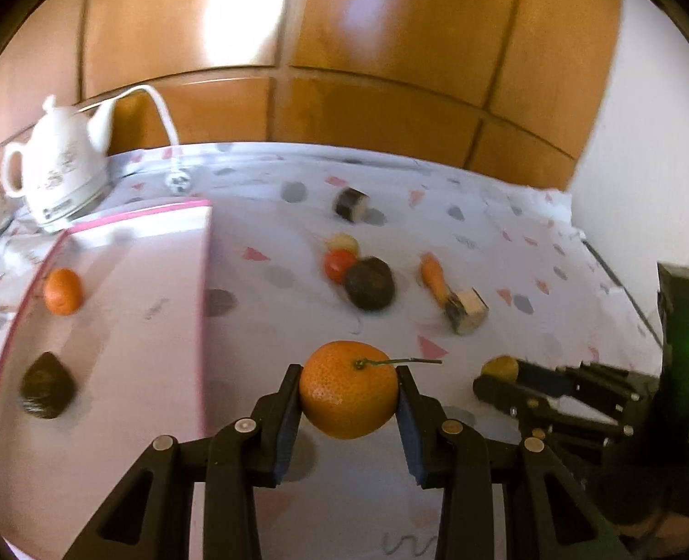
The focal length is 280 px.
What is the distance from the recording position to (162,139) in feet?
1.195

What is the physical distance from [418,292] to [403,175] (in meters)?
0.280

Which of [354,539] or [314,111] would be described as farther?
[314,111]

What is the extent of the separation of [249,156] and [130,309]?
0.319 meters

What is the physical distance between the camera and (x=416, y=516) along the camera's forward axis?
10.7 cm

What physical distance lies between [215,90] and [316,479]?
503 mm

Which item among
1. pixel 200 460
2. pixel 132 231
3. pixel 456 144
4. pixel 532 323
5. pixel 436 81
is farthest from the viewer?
pixel 456 144

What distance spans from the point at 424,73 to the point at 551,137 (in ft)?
1.202

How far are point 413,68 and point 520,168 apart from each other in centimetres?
34.5

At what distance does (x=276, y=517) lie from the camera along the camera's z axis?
99 millimetres

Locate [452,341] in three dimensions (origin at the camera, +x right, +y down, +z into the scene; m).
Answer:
(0.086, 0.049, 0.209)

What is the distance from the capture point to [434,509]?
0.111 m

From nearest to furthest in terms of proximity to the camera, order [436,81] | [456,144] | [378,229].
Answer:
[378,229] < [436,81] < [456,144]

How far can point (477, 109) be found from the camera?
1.407 ft

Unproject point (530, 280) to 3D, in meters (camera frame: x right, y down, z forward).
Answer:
(0.238, -0.003, 0.305)

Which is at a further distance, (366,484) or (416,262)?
(416,262)

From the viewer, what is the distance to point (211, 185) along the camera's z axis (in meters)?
0.333

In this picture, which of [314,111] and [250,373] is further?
[314,111]

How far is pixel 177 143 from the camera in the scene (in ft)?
0.921

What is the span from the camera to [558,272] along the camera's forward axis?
0.344m

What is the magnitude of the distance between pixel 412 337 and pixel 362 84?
41.1 cm

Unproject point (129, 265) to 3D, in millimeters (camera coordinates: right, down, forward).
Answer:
(-196, -17, 201)

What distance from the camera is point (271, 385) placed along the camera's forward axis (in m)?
0.156
